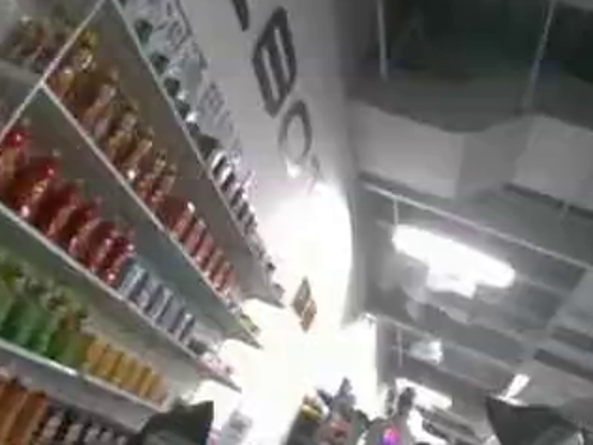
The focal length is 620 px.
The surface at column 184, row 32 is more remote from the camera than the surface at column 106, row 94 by 80 cm.
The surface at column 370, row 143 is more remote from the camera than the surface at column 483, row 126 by 79 cm.
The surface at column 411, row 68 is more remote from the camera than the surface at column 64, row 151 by 279 cm.
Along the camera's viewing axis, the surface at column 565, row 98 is 433 cm out.
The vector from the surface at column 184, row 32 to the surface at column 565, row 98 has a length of 285 cm.
